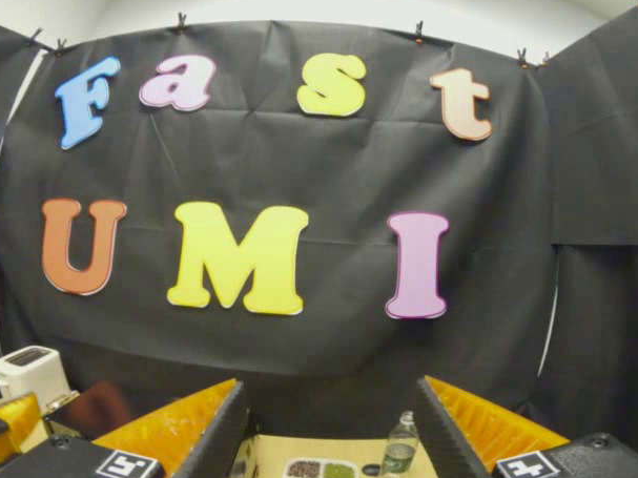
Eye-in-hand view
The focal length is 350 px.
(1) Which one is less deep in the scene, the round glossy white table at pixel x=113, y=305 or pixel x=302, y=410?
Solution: Can't see any round glossy white table
(2) Can you see a bottle?
Solution: Yes
